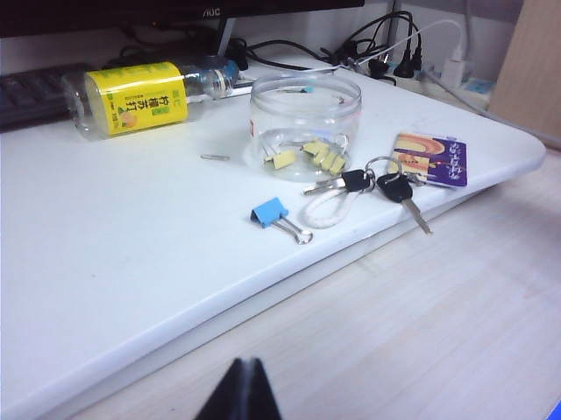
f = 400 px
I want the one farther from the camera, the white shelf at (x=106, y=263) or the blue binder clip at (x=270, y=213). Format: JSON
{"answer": "blue binder clip"}
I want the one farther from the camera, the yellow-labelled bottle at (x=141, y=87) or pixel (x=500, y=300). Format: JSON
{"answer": "yellow-labelled bottle at (x=141, y=87)"}
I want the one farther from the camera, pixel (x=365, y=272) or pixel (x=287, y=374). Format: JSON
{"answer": "pixel (x=365, y=272)"}
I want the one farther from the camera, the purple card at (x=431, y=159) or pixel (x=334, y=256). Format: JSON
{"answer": "purple card at (x=431, y=159)"}
